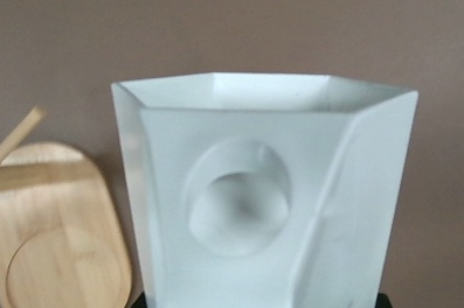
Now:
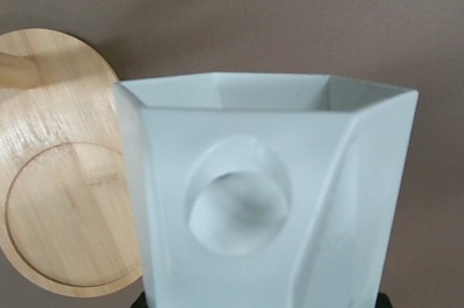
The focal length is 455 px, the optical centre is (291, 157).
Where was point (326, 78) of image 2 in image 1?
moved
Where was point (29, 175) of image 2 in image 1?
[29, 248]
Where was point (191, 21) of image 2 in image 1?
hidden
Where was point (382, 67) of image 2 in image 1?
hidden
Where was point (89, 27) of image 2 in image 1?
[89, 143]
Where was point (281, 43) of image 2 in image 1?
hidden
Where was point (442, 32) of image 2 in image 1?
hidden
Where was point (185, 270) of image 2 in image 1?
moved
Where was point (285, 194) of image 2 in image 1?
moved
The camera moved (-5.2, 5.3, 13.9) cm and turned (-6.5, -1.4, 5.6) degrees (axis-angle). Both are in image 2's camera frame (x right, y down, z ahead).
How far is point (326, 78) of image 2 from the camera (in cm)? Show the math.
Same point in image 1: it moved, so can't triangulate
Depth by eye ≈ 16.1 cm
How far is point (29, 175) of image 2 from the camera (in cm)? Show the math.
Same point in image 1: (29, 248)
Lens distortion: small
Without the rotation = (29, 248) rotated by (6.5, 1.4, -5.6) degrees = (56, 218)
Shift in y = 218 - 175 = 43 px
Pixels from centre = 218 - 157 = 61 px
Depth = (focal length · move down - pixels from centre · move ahead) / shift = (455 · 5.3 - 61 · 13.9) / 43 = (2411.5 - 847.9) / 43 = 1563.6 / 43 = 36.4 cm
